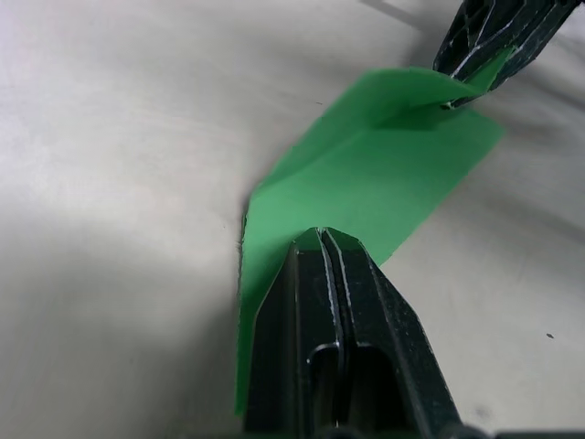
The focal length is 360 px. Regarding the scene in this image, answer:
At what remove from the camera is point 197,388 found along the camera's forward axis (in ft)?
0.254

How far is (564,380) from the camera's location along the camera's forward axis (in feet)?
0.309

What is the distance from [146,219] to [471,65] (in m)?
0.125

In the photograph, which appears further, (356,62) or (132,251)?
(356,62)

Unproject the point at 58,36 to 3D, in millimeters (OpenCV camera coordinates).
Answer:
(-83, -64, 125)

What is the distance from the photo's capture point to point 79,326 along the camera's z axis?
0.261 ft

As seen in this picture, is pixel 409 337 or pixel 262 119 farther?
pixel 262 119

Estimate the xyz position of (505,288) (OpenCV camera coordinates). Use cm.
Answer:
(6.4, 2.1, 10.7)

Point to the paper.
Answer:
(366, 182)

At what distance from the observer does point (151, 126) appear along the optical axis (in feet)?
0.366

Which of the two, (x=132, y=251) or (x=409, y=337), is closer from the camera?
(x=409, y=337)

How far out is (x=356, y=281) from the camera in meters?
0.071

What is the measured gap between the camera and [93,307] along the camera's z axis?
8.2 cm

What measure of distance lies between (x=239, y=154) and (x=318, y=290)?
58 millimetres

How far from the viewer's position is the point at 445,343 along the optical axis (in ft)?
0.310

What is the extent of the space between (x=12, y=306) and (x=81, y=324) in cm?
1.5

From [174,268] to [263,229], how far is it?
2.6 cm

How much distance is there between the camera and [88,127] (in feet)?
0.351
